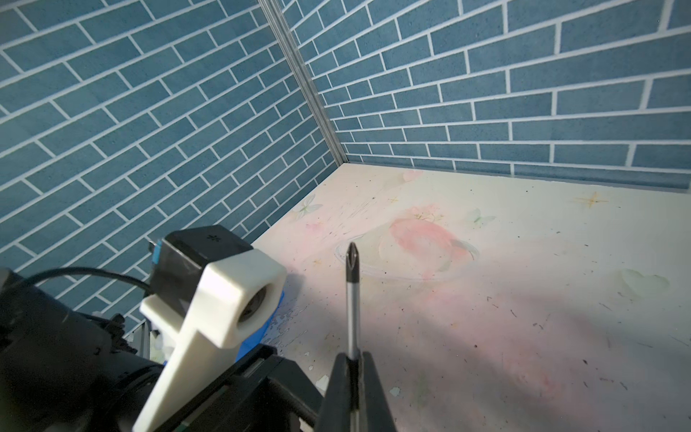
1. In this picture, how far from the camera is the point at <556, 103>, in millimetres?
It's about 372 mm away.
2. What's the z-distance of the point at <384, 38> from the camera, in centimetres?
The depth is 49.9 cm.
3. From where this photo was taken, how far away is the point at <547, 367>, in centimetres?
The point at <547, 367> sits about 24.7 cm away.
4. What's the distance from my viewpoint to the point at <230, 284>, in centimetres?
I'd say 9.1 cm.
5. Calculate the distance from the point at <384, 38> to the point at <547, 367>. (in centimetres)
About 56.9 cm apart.
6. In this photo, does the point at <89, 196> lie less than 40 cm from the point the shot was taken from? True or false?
False
